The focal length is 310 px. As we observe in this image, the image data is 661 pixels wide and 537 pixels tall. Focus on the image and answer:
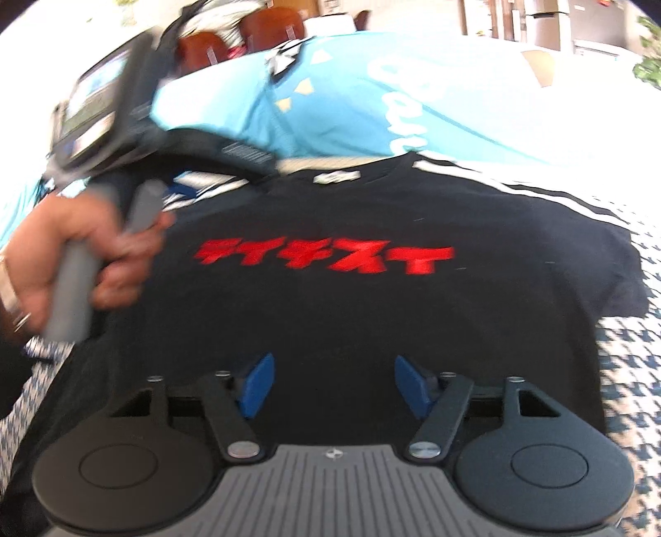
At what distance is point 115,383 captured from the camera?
0.600 feet

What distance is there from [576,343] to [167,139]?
27.7cm

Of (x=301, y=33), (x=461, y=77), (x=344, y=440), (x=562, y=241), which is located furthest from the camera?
(x=301, y=33)

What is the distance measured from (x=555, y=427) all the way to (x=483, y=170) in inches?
12.15

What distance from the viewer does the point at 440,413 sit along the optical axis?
2.71 inches

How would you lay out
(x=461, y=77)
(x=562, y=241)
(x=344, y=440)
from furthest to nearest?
(x=461, y=77), (x=562, y=241), (x=344, y=440)

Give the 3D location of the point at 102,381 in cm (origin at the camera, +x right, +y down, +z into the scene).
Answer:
(-18.3, 7.5, 18.5)

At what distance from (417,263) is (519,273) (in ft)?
0.252

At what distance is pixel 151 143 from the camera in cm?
13.7

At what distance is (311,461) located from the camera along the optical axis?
0.053 metres

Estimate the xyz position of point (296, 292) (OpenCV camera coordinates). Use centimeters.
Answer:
(-2.6, 0.4, 21.7)

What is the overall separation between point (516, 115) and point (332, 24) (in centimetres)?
167.3

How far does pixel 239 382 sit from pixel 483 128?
362 millimetres

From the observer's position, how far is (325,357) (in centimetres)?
17.8

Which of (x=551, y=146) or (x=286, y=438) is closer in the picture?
(x=286, y=438)

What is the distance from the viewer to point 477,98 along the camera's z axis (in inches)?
11.01

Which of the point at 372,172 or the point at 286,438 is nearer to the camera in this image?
the point at 286,438

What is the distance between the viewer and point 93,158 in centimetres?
11.8

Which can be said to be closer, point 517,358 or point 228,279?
point 517,358

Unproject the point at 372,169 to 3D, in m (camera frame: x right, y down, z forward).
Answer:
(0.043, -0.128, 0.317)

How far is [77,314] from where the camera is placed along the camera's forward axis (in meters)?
0.129

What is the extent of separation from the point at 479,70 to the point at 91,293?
420mm

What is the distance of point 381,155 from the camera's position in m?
0.349
